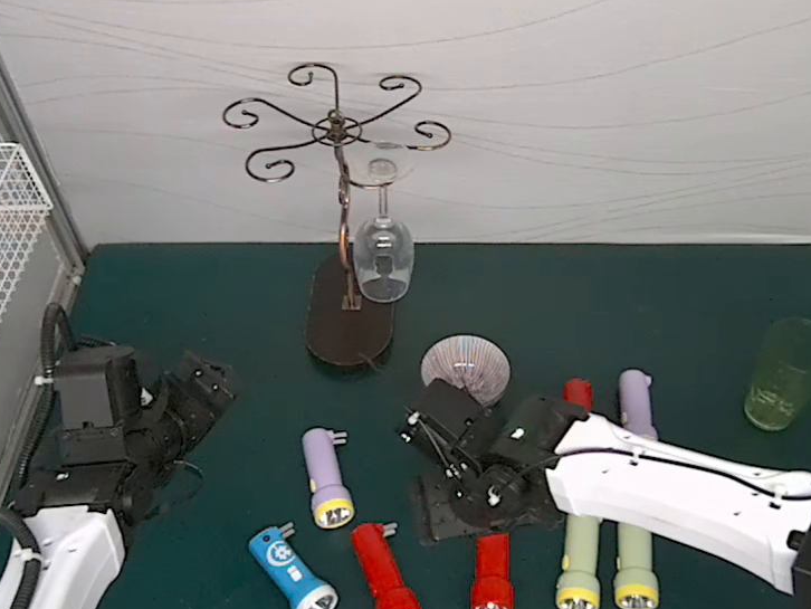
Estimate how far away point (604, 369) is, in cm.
106.9
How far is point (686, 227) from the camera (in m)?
1.23
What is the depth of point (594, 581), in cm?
88.3
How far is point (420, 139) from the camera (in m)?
0.90
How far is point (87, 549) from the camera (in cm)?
54.5
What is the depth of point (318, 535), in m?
0.94
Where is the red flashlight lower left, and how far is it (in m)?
(398, 608), 0.862 m
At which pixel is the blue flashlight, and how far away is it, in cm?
(309, 602), 85.4 cm
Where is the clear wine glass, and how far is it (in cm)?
(380, 245), 91.2 cm
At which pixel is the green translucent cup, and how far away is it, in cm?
(800, 350), 98.4 cm
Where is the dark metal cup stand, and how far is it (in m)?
(345, 135), 0.918 m
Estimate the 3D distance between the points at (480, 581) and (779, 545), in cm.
44.7
